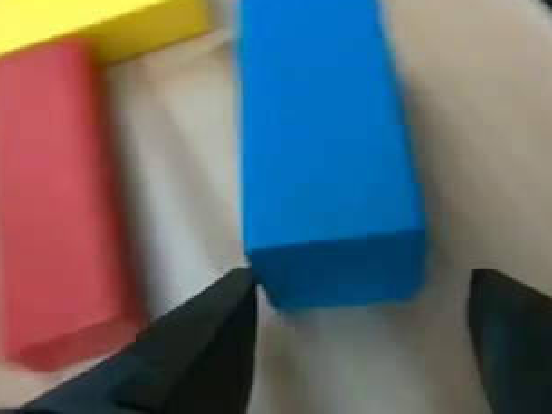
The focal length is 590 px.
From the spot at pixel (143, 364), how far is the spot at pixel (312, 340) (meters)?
Around 0.051 meters.
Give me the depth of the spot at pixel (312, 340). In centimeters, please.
I'd say 11.4 centimeters.
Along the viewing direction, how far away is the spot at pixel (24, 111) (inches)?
It's roughly 5.4 inches from the lens.
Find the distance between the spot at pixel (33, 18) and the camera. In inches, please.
The spot at pixel (33, 18) sits about 5.9 inches away.
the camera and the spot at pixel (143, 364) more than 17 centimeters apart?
No
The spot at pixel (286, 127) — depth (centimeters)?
I'd estimate 10.5 centimeters.
